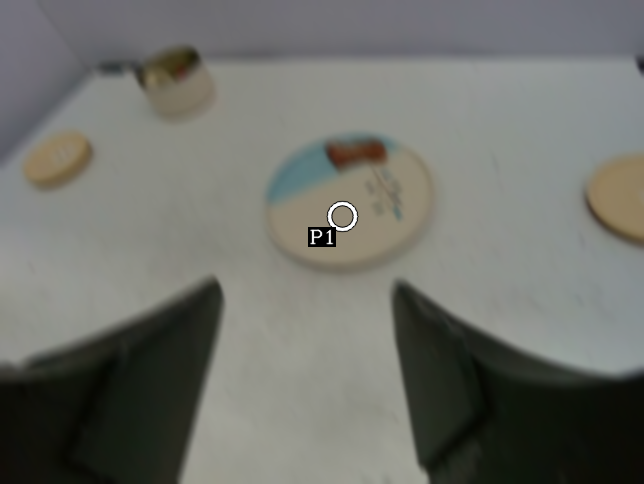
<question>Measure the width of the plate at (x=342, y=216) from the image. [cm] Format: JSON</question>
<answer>{"result_cm": 20.4}</answer>
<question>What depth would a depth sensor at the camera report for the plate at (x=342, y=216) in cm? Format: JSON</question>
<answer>{"result_cm": 46.6}</answer>
